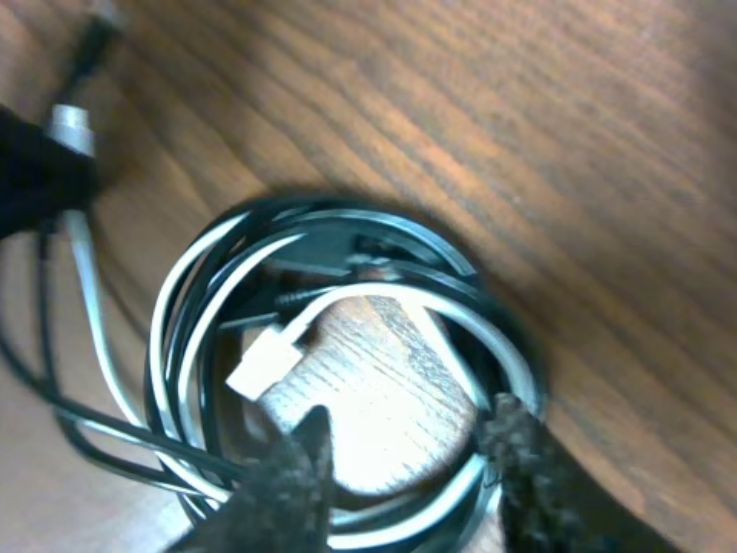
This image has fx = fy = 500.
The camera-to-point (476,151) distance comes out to 15.4 centimetres.
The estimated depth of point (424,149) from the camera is 15.8 centimetres.
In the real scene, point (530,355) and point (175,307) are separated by 11.6 centimetres, point to point.
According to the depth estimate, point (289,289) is 16.3 centimetres from the camera.
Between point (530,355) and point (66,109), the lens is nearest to point (530,355).
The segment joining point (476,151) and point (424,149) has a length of 1.7 centimetres.
